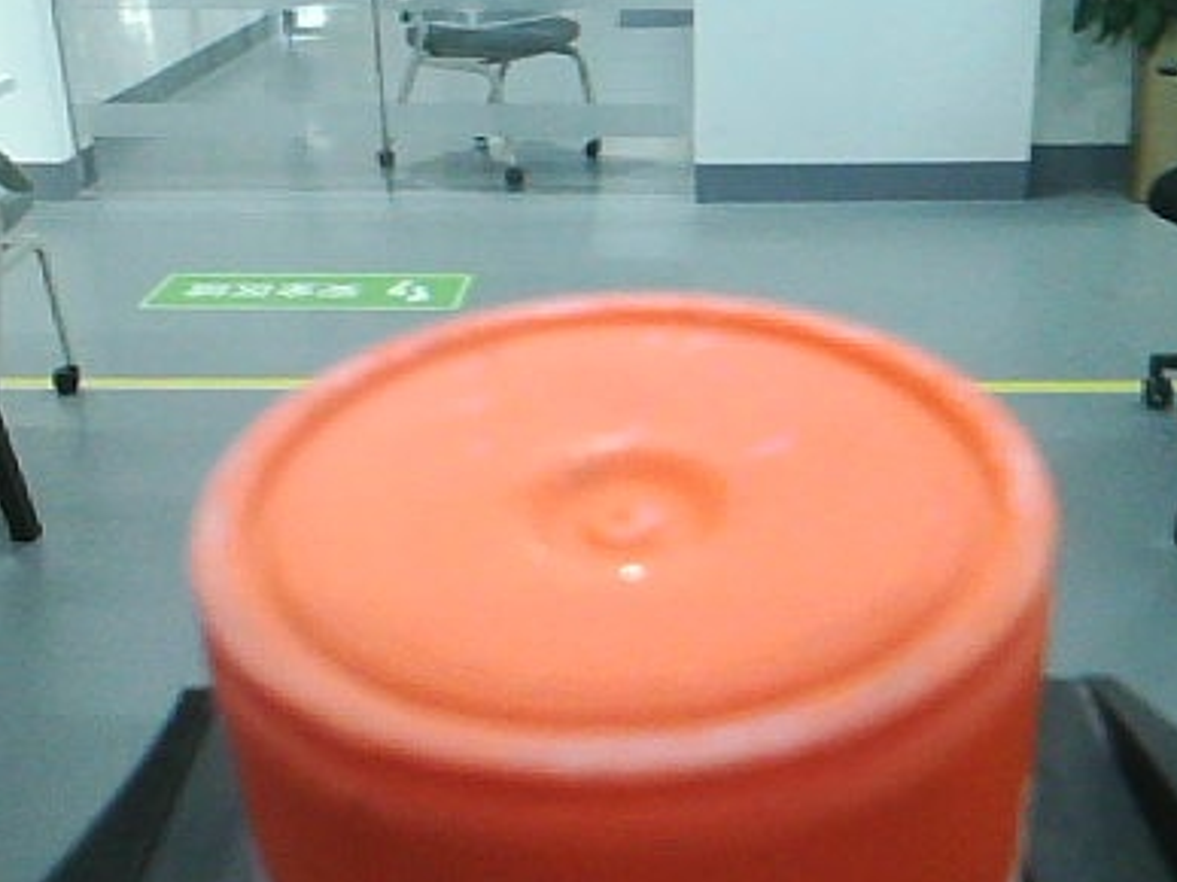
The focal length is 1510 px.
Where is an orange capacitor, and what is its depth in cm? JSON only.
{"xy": [631, 697], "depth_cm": 7.0}
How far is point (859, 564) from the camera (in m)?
0.08
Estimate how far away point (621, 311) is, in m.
0.10
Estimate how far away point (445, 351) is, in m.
0.09
